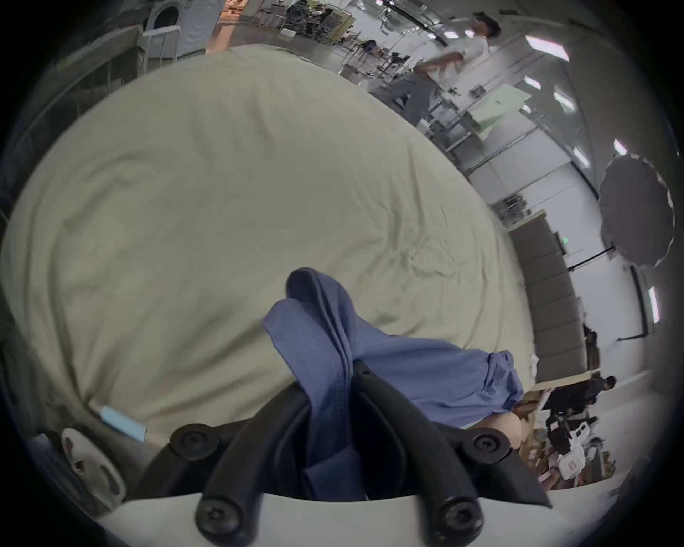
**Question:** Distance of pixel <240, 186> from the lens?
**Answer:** 21.1 cm

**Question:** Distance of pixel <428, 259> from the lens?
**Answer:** 36.0 cm

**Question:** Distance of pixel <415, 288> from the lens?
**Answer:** 31.0 cm

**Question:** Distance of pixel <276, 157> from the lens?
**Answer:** 25.5 cm

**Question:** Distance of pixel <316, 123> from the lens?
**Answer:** 34.2 cm

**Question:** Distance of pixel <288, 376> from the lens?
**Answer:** 17.4 cm

